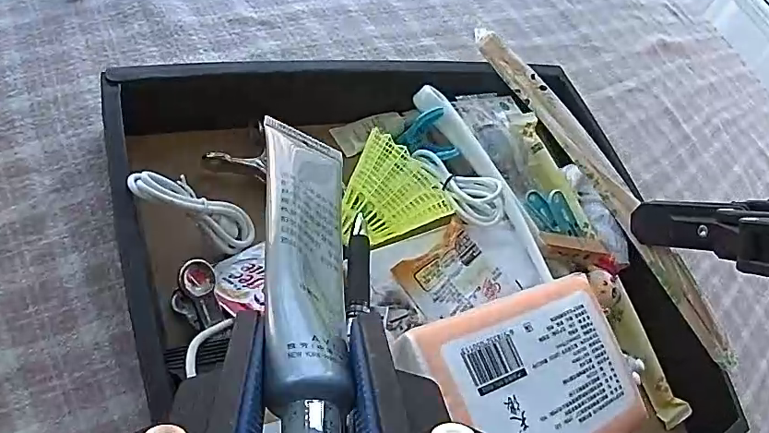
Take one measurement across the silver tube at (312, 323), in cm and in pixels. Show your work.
True span ≈ 1.7 cm
Opposite edges: (266, 325), (345, 323)
Apparent span = √((345 - 266)² + (325 - 323)²) = 79 px
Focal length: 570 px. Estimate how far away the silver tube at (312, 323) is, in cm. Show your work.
Depth = focal length · true span / apparent span = 570 · 1.7 / 79 = 12.3 cm
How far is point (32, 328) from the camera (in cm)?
24.9
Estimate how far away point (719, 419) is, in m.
0.288
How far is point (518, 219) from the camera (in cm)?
31.4
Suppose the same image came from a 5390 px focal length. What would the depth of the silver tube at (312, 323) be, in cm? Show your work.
Depth = focal length · true span / apparent span = 5390 · 1.7 / 79 = 116.0 cm
